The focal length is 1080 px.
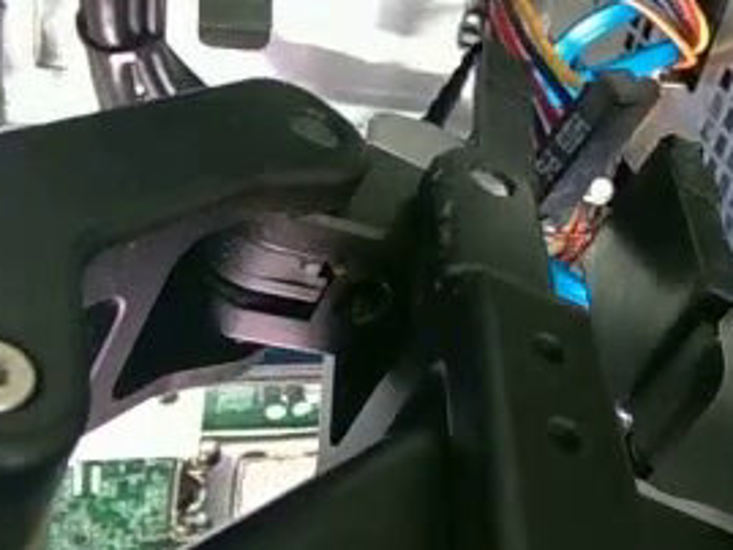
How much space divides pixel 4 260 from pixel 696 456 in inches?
2.69

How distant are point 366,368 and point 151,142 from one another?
36mm

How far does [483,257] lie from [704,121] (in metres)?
0.153

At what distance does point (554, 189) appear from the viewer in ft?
0.491

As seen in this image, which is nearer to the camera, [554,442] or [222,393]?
[554,442]

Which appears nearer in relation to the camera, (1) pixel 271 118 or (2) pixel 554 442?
(2) pixel 554 442

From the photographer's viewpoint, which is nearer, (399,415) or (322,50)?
(399,415)

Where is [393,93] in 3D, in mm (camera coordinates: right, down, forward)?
(9, -57, 340)

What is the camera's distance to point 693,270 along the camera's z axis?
0.131 m

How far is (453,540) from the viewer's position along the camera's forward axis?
3.20 inches

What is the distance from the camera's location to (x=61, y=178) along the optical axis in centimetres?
9.4

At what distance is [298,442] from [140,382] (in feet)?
0.948

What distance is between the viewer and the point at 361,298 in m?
0.120

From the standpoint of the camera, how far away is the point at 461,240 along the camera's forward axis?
0.360ft

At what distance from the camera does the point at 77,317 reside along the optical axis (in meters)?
0.082

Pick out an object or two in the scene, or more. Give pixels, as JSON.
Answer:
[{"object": "blue cable", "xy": [649, 61]}]

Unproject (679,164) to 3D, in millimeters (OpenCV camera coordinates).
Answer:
(44, -15, 147)

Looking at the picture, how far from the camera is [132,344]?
10.4 cm
